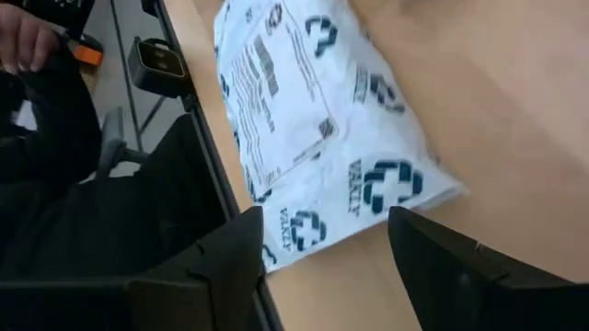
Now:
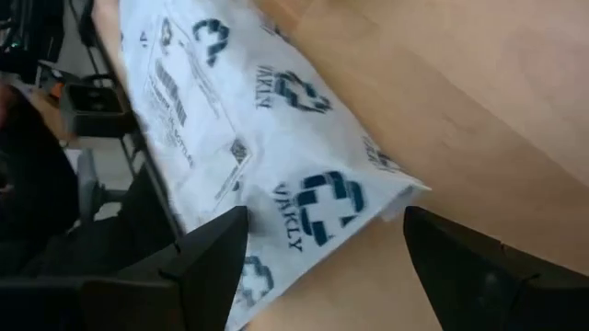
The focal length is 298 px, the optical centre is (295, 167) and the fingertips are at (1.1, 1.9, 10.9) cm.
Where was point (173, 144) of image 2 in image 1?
[256, 108]
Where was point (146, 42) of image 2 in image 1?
[250, 18]
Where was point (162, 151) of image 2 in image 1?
[241, 111]
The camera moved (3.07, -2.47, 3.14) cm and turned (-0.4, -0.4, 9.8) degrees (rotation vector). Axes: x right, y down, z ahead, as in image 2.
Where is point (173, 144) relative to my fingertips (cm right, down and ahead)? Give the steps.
In image 1: (256, 108)
Lens distortion: small
Without the rotation = (256, 108) rotated by (0.4, 0.4, -9.8) degrees = (248, 113)
Disparity in x = 248 - 173 = 75 px
Pixels from centre = 248 - 295 = -47 px
Depth = (focal length * move right - pixels from centre * move ahead) / disparity = (298 * 3.07 - (-47) * 3.14) / 75 = (914.86 - (-147.58)) / 75 = 1062.44 / 75 = 14.2 cm
Right of the camera = (x - centre x) * depth / focal length = (173 - 295) * 14.2 / 298 = -5.8 cm
Down from the camera = (y - centre y) * depth / focal length = (144 - 167) * 14.2 / 298 = -1.1 cm
From the fingertips = (right, down, depth) - fingertips = (-5.8, -1.1, 14.2) - (1.1, 1.9, 10.9) = (-6.9, -3.0, 3.3) cm
If I closed now, would that point be between the fingertips? no
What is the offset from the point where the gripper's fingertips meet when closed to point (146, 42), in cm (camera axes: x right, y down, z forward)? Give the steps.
In image 1: (250, 18)
Lens distortion: small
Without the rotation = (250, 18) rotated by (0.4, 0.4, -9.8) degrees = (227, 25)
Disparity in x = 227 - 146 = 81 px
Pixels from centre = 227 - 295 = -68 px
Depth = (focal length * move right - pixels from centre * move ahead) / disparity = (298 * 3.07 - (-68) * 3.14) / 81 = (914.86 - (-213.52)) / 81 = 1128.38 / 81 = 13.9 cm
Right of the camera = (x - centre x) * depth / focal length = (146 - 295) * 13.9 / 298 = -6.9 cm
Down from the camera = (y - centre y) * depth / focal length = (42 - 167) * 13.9 / 298 = -5.8 cm
From the fingertips = (right, down, depth) - fingertips = (-6.9, -5.8, 13.9) - (1.1, 1.9, 10.9) = (-8.0, -7.7, 3.0) cm
If I closed now, would that point be between the fingertips? no
